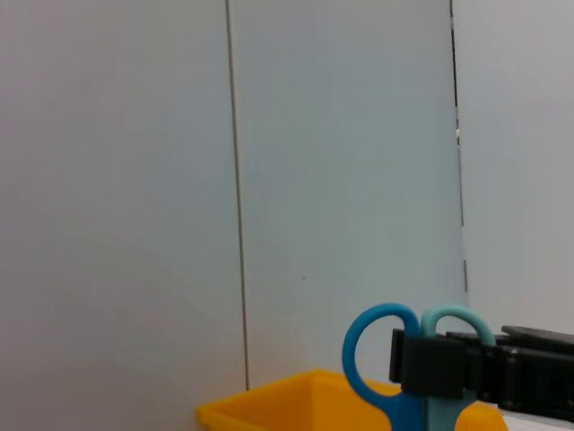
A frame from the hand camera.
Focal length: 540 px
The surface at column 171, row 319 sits 417 mm from the camera.
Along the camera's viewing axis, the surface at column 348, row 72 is 575 mm out.
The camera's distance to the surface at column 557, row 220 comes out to 666 mm.
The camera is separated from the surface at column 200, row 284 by 436 mm.
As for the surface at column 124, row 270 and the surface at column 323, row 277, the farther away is the surface at column 323, row 277.
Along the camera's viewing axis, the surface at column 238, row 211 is 465 mm out.
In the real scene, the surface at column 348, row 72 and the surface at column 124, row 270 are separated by 322 mm, point to point.
